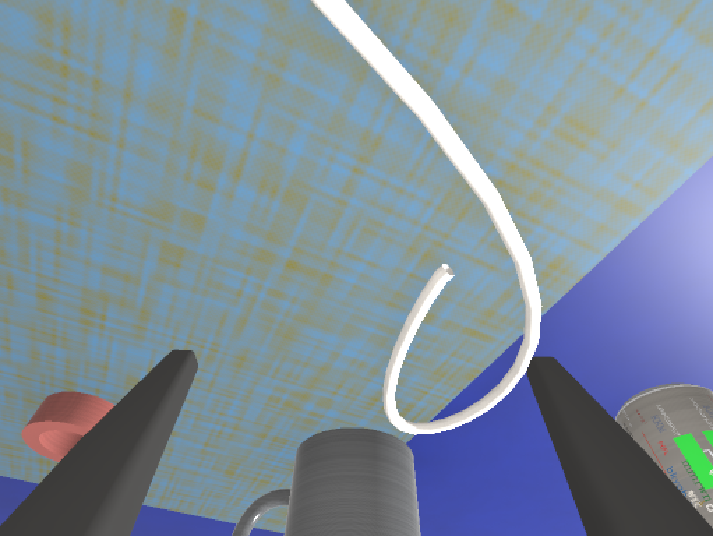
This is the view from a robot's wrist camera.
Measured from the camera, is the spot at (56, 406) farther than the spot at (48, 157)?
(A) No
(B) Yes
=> B
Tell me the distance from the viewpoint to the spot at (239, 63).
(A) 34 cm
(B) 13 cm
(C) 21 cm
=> B
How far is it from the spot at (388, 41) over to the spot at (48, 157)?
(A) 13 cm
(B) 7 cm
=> A
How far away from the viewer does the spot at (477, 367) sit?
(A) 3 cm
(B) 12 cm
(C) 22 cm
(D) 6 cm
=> C
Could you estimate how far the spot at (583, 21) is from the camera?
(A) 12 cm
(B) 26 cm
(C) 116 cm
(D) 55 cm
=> A
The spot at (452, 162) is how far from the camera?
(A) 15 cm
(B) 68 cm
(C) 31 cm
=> A
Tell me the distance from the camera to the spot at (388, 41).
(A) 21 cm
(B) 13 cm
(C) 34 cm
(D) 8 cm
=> B
